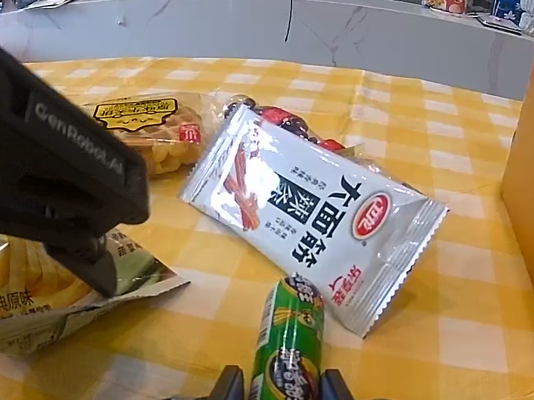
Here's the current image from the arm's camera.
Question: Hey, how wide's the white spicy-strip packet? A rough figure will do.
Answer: 6 cm.

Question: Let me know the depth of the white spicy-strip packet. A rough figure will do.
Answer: 21 cm.

